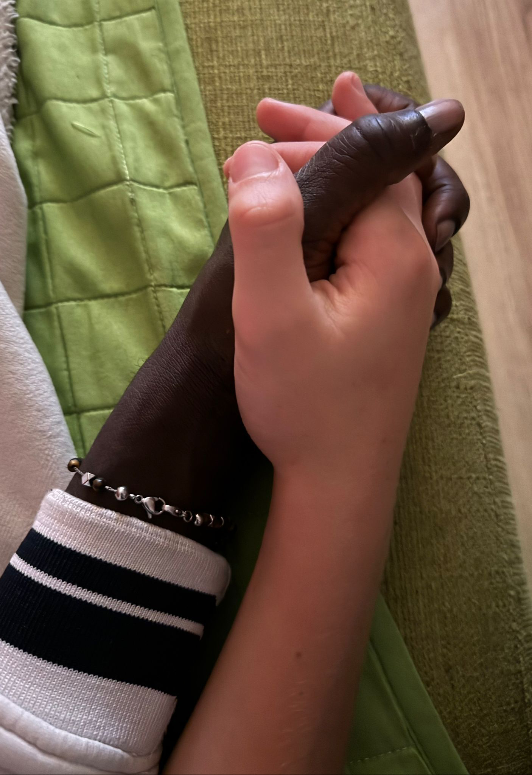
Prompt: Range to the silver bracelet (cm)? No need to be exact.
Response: About 27 centimeters.

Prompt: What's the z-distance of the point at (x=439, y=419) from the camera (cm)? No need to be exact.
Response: Roughly 34 centimeters from the viewpoint.

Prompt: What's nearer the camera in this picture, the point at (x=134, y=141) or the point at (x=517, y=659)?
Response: It looks like the point at (x=517, y=659) is nearer.

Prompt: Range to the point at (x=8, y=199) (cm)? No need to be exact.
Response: Its depth is about 34 centimeters.

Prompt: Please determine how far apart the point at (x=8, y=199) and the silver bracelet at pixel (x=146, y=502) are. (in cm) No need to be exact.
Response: I'd say 16 centimeters.

